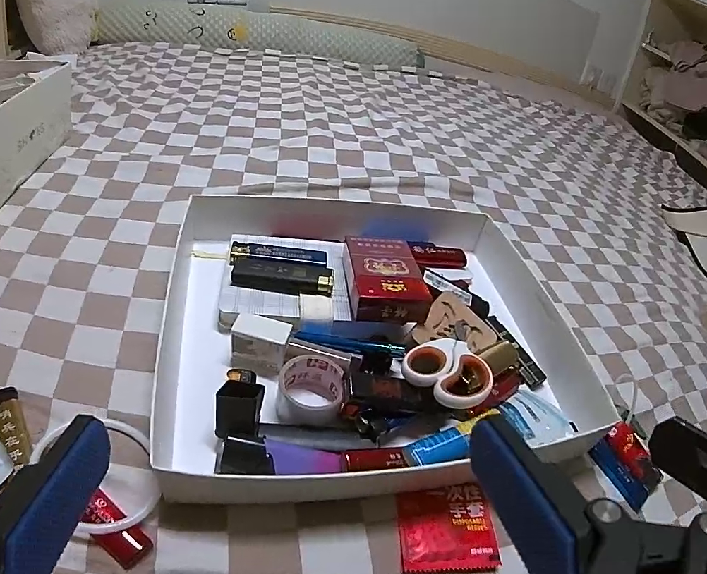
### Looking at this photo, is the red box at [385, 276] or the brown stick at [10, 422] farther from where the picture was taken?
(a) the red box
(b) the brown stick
(a) the red box

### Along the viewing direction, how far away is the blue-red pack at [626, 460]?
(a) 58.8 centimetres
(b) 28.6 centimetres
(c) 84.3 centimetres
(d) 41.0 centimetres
(b) 28.6 centimetres

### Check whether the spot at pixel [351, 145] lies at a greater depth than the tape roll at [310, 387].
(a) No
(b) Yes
(b) Yes

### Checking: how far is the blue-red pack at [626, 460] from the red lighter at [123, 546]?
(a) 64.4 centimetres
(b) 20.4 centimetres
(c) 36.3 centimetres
(c) 36.3 centimetres

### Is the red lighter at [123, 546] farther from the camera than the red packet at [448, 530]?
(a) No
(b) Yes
(a) No

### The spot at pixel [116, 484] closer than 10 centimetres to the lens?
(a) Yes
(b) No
(b) No

